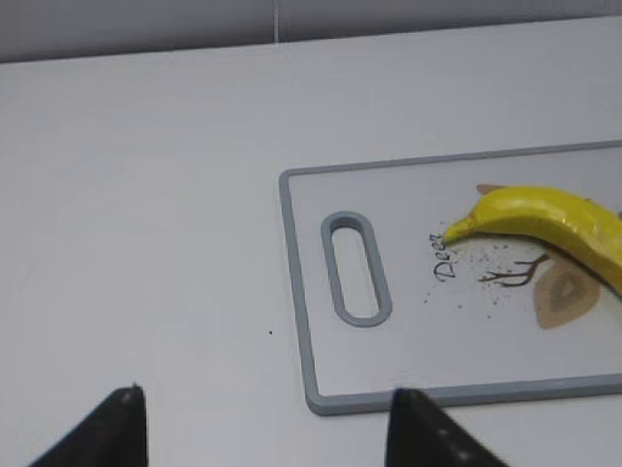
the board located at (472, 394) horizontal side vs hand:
right
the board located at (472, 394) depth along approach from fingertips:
221 millimetres
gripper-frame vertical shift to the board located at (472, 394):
127 millimetres down
